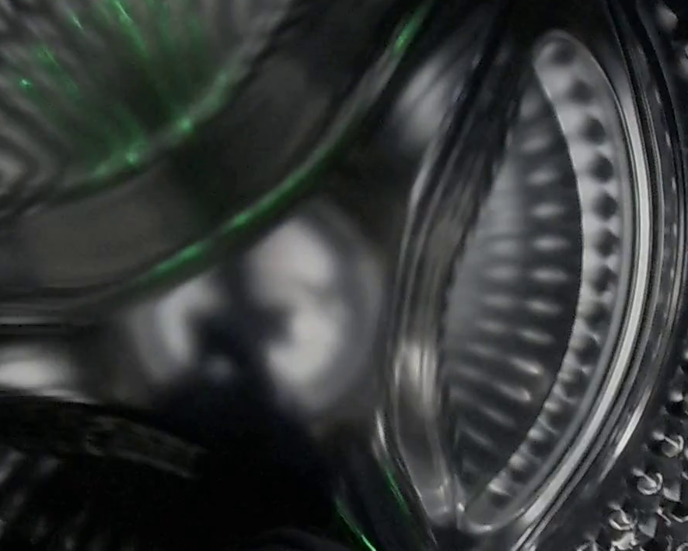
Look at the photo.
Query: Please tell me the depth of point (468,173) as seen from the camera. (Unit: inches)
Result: 6.4in
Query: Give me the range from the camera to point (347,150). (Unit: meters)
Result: 0.142m
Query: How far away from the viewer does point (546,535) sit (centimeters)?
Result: 23.0cm
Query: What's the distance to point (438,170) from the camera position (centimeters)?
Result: 15.4cm
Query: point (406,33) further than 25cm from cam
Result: No
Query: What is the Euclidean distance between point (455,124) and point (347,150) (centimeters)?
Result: 4.6cm
